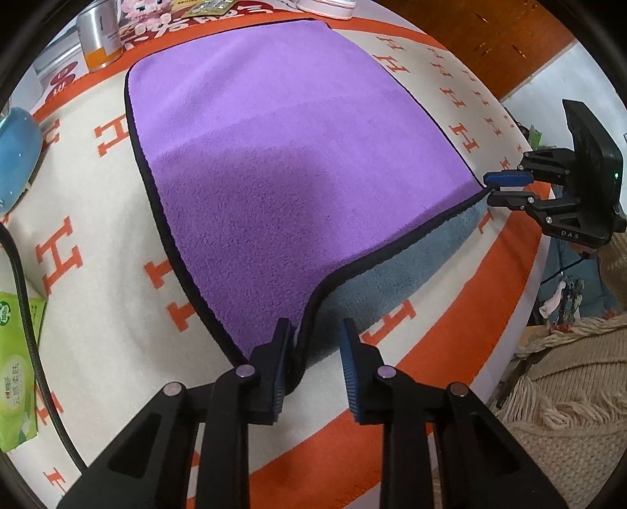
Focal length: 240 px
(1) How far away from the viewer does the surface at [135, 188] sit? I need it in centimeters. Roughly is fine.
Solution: About 12 cm.
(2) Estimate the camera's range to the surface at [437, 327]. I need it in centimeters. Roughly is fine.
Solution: About 16 cm.
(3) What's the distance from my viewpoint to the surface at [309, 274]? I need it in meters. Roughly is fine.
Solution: About 0.14 m.
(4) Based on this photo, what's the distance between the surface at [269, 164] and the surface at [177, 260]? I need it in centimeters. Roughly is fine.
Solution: About 8 cm.
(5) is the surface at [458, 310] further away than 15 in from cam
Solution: No.
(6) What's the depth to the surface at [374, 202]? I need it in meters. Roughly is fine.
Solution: About 0.16 m.
